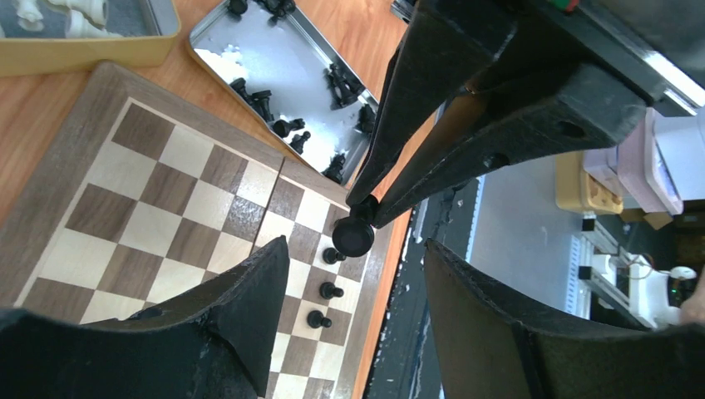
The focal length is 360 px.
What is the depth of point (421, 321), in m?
0.442
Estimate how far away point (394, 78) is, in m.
0.114
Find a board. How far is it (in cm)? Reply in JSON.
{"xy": [160, 194], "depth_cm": 25.1}
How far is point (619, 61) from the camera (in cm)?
8.2
